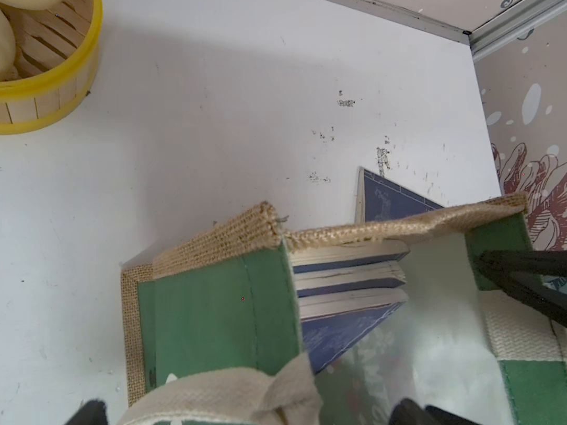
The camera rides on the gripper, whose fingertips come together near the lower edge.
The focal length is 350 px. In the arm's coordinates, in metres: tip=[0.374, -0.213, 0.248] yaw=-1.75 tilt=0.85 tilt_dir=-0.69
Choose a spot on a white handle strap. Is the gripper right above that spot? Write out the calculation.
White handle strap: at (226, 396)
Where the gripper would land: (205, 394)
Offset right in the image ~ 0.005 m
Offset up in the image ~ 0.000 m
Image right, in the arm's axes = (cos(yaw), sin(yaw)) = (cos(-1.75), sin(-1.75)) = (-0.178, -0.984)
Image up, in the arm's axes = (-sin(yaw), cos(yaw)) = (0.984, -0.178)
Move = offset right * image right + offset up * image up = 0.005 * (-0.178, -0.984) + 0.000 * (0.984, -0.178) = (-0.001, -0.005) m
Target = tip + move = (0.374, -0.213) + (-0.001, -0.005) = (0.373, -0.218) m
Length of the move = sqrt((-0.001)**2 + (-0.005)**2) = 0.005 m
Lined up (within 0.02 m)? 0.005 < 0.02, so yes
